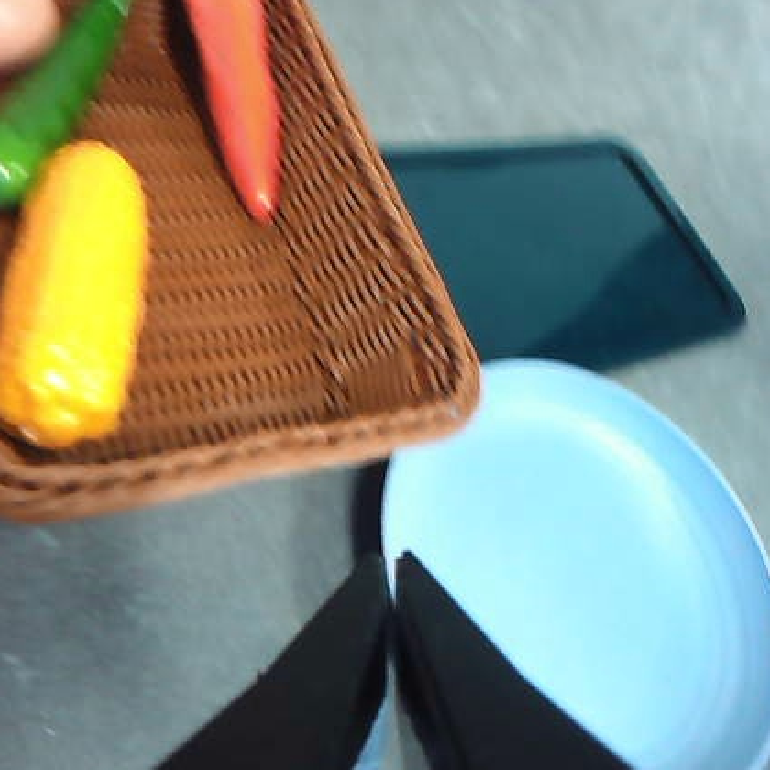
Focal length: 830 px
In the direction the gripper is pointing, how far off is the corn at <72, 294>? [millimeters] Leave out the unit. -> 171
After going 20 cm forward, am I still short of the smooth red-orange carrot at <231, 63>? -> yes
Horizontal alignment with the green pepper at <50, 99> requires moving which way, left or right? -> left
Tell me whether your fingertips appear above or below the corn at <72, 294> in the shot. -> below
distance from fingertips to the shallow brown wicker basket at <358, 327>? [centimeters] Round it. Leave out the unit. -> 25
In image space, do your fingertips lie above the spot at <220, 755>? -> yes
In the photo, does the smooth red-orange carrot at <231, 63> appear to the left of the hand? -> yes
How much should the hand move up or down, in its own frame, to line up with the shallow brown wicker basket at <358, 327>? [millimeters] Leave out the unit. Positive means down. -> 38
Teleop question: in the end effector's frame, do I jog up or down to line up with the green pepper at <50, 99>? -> up
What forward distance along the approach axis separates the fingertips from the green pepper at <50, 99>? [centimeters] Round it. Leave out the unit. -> 27
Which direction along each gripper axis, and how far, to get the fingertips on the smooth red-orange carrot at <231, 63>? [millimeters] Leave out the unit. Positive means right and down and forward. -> [-77, -71, 317]
